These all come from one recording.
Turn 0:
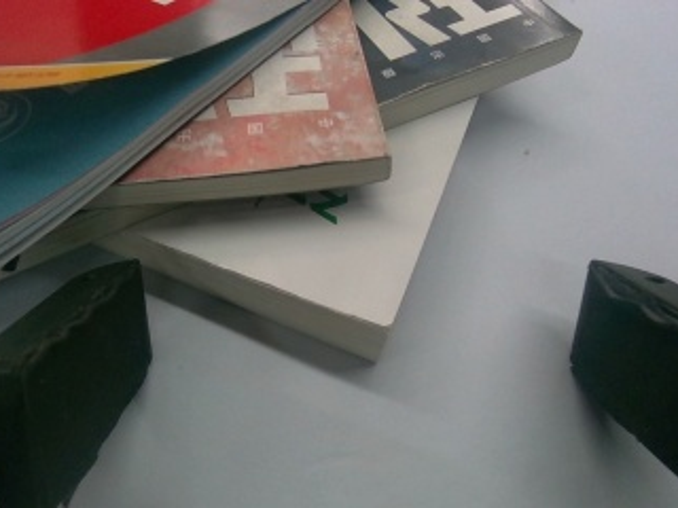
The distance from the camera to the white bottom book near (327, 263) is 88 millimeters.
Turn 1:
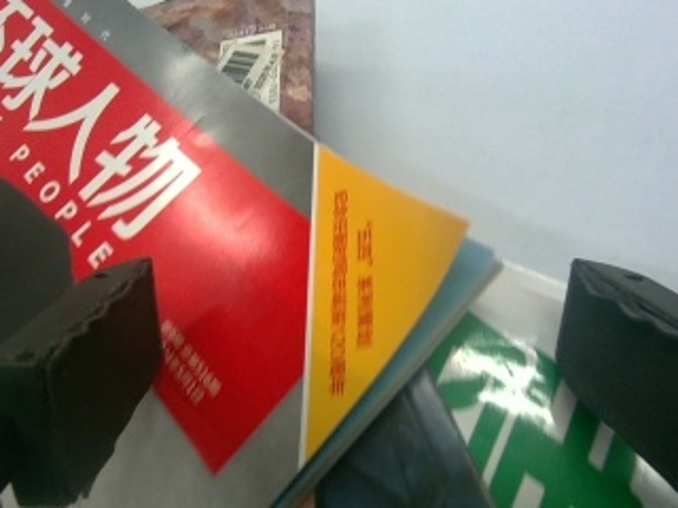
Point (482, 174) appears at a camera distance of 142 millimeters.
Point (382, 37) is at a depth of 176 millimeters.
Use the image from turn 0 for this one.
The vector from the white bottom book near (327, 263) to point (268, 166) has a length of 21 millimeters.
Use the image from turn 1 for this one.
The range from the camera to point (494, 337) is 105 millimeters.
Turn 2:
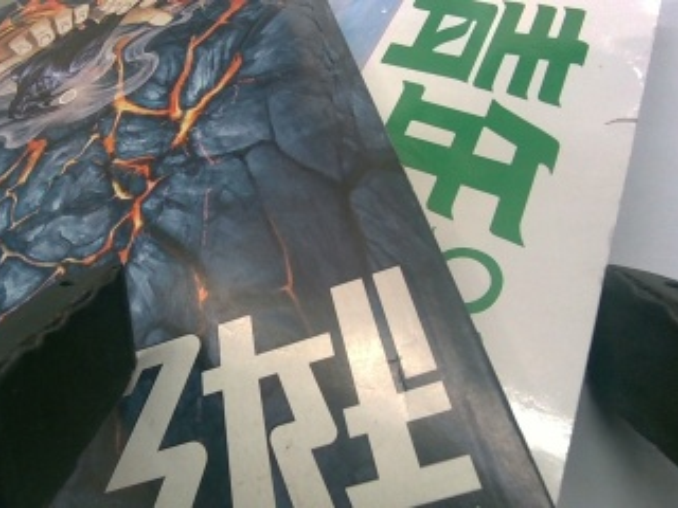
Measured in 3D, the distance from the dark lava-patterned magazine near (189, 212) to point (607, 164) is 96 millimeters.
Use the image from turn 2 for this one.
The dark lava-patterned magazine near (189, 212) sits 112 millimeters from the camera.
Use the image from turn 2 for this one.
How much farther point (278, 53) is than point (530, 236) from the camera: 42 millimeters.
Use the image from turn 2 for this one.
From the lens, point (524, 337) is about 86 millimeters away.
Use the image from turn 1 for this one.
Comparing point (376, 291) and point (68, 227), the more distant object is point (68, 227).
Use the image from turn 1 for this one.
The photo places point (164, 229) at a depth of 110 millimeters.
